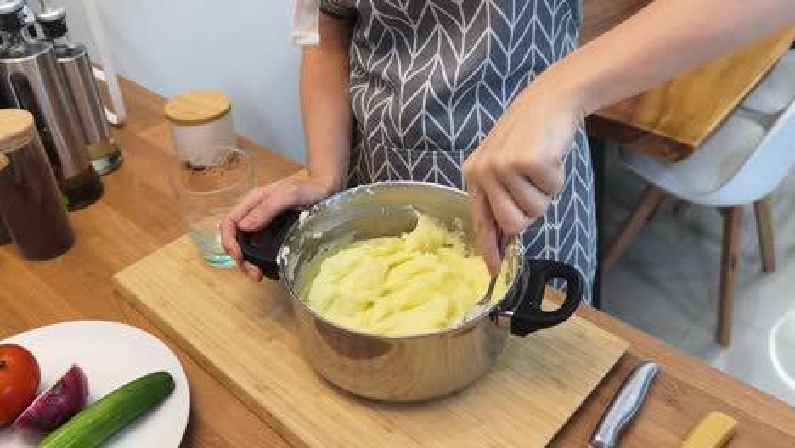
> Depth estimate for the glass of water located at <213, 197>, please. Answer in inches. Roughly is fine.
46 inches.
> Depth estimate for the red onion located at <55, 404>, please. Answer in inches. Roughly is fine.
37 inches.
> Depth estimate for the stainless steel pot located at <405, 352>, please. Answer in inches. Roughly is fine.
35 inches.
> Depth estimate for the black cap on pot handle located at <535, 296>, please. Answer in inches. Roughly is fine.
36 inches.
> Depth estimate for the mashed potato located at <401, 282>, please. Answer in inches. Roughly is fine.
39 inches.
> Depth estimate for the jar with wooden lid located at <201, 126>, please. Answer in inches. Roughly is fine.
52 inches.
